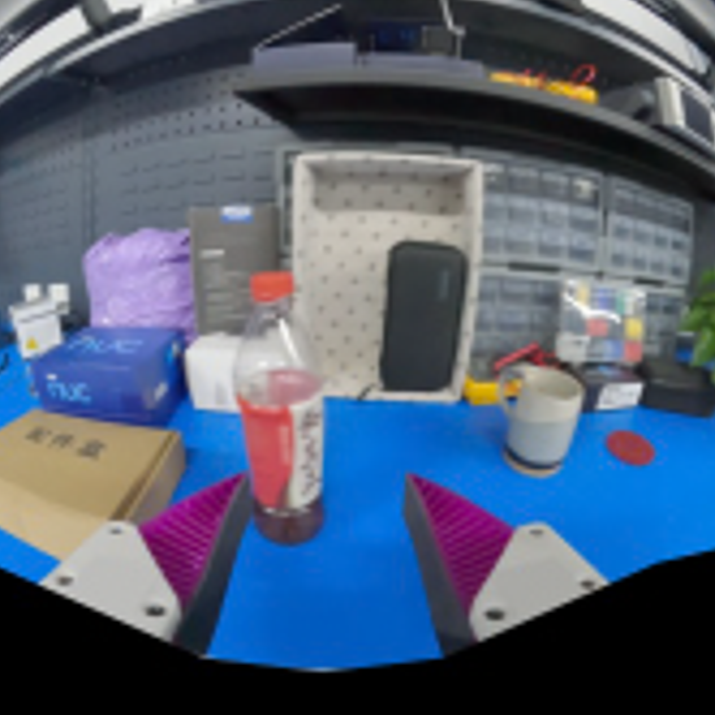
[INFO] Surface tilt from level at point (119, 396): 90°
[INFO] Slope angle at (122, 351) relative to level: 2°
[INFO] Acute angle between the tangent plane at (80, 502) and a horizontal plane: 1°
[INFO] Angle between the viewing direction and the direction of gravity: 68°
